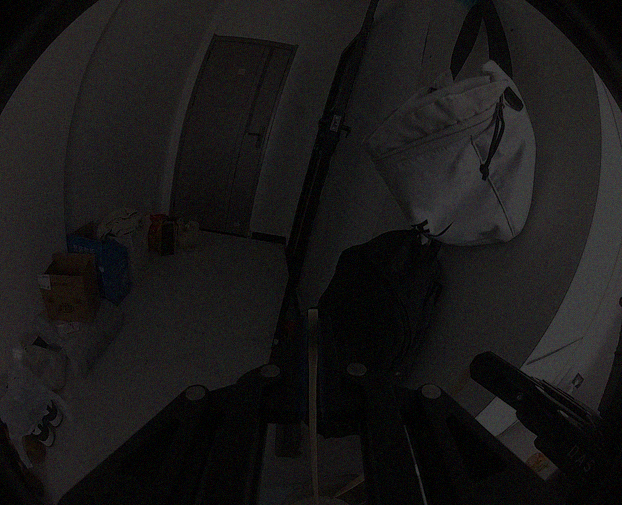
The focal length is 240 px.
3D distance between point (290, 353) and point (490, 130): 24.5 centimeters.
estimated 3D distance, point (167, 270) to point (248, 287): 56.7 centimeters.
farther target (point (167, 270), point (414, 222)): Point (167, 270).
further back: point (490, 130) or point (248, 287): Point (248, 287).
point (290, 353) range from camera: 8.6 centimeters.
